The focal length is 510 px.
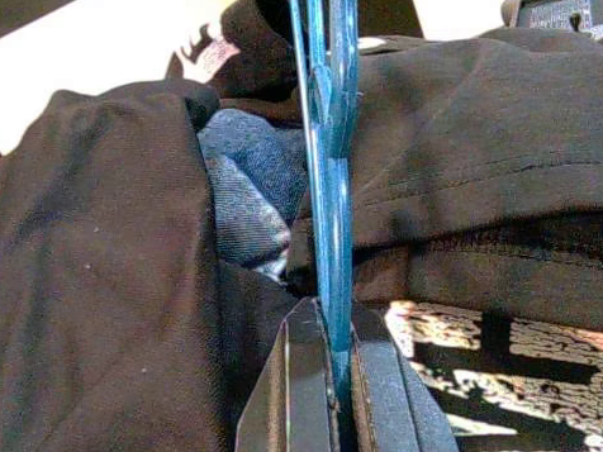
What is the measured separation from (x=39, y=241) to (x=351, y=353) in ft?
0.351

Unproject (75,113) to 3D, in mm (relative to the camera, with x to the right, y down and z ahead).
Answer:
(-75, -38, 170)

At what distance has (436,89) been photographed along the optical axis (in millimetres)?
150

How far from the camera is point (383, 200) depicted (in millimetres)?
130

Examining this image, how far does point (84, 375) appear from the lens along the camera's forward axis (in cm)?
12.2

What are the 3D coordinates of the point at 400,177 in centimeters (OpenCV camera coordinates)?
(2.5, -1.2, 13.1)

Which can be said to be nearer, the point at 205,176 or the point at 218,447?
the point at 218,447

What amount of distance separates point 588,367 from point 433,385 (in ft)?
0.115

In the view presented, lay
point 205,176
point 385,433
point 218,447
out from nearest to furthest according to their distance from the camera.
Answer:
point 385,433, point 218,447, point 205,176

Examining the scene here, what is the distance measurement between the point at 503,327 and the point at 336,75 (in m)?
0.077

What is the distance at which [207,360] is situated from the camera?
0.361 feet

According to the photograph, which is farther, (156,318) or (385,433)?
(156,318)

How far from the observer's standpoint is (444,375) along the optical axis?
0.128m

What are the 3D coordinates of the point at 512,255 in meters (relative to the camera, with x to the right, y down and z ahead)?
(0.048, 0.007, 0.118)

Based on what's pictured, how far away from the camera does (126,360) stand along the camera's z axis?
118mm

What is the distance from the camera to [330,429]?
2.71 inches

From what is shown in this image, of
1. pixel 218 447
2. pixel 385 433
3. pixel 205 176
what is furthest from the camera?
pixel 205 176

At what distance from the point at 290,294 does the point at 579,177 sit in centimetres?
7.8

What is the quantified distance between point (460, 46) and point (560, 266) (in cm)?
8.0

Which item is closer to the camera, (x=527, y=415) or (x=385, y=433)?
(x=385, y=433)

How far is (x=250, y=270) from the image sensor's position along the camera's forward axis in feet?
0.469

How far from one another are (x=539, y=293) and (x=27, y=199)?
144mm

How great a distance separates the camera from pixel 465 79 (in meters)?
0.146
